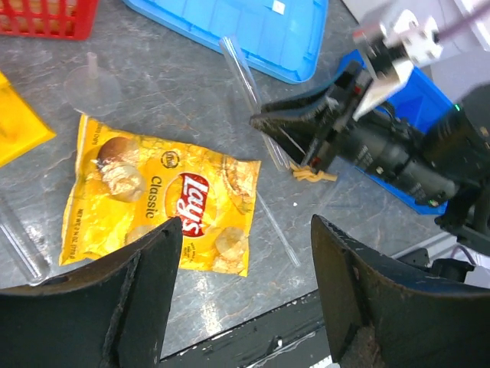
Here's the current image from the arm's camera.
Relative to the gripper's fingertips, the more distant of the chips bag at (136, 182) and the blue plastic compartment tray at (279, 44) is the blue plastic compartment tray.
the depth move for the red basket at (62, 19) to reach the blue plastic compartment tray at (279, 44), relative to the camera, is farther
In order to be centred horizontally, the red basket at (62, 19) would have to be shifted to the right.
